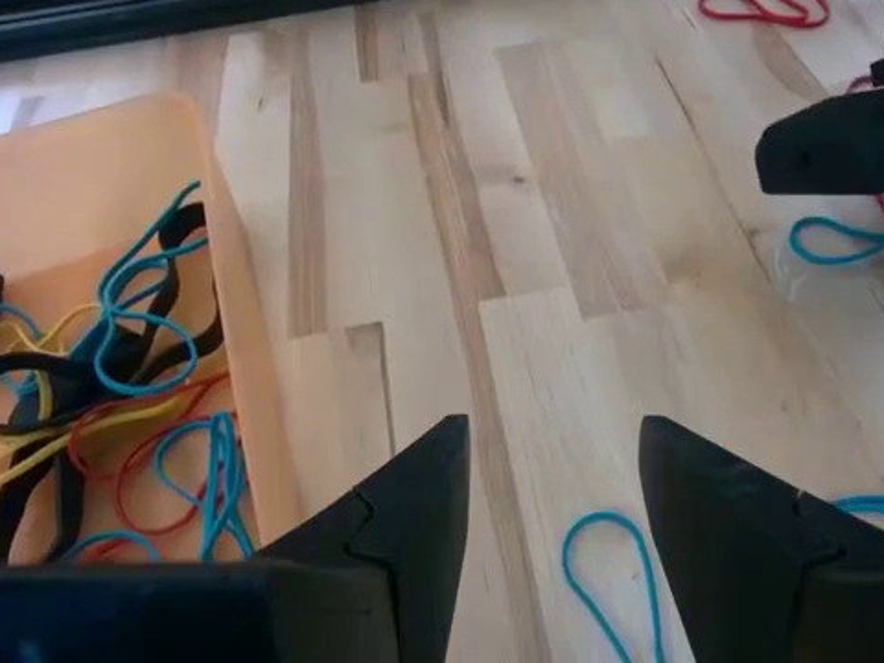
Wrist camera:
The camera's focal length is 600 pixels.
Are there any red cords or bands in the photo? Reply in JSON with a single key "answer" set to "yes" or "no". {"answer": "yes"}
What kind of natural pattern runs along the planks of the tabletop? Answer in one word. Woodgrain
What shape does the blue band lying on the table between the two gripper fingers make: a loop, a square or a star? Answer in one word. Loop
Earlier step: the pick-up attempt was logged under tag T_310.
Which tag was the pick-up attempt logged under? Tag T_310
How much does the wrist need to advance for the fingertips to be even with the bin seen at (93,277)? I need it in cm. approx. 18.9 centimetres
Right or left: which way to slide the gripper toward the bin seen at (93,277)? left
